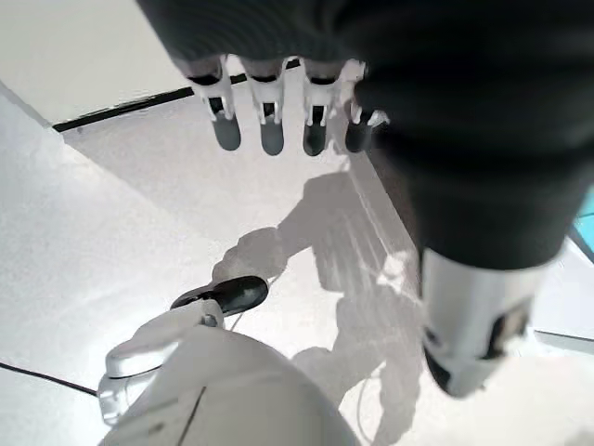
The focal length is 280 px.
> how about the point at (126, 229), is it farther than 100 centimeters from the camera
no
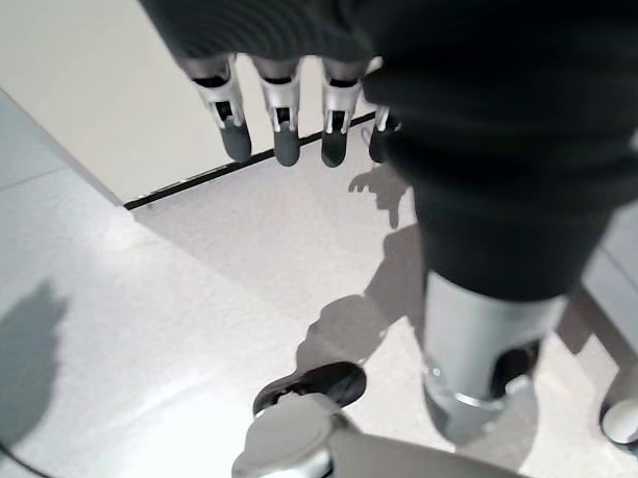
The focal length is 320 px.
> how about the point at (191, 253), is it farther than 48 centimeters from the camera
yes
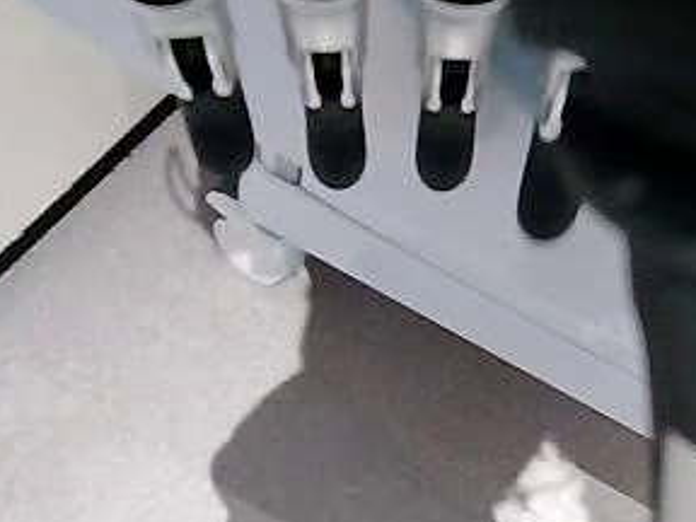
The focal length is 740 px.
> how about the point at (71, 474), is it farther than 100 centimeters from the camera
no
